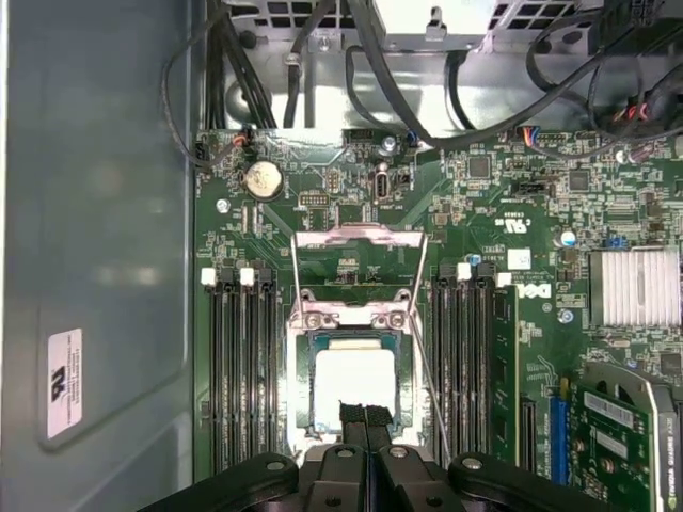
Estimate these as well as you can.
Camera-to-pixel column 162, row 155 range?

It's about 20.4 cm away.

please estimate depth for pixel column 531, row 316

The camera is 24.4 cm from pixel column 531, row 316.

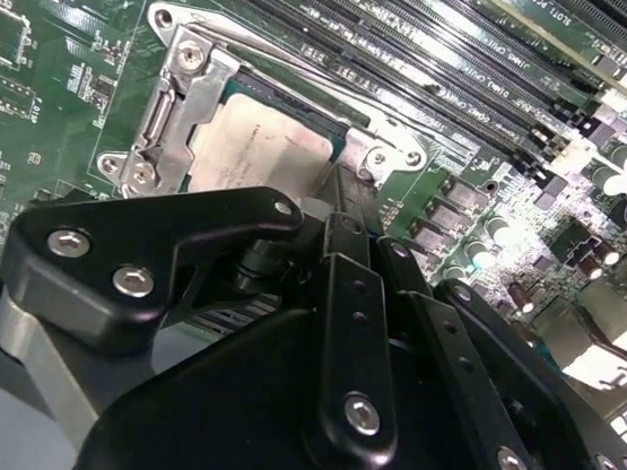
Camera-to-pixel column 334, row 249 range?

It's about 11.0 cm away.

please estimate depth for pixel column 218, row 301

The camera is 10.9 cm from pixel column 218, row 301.

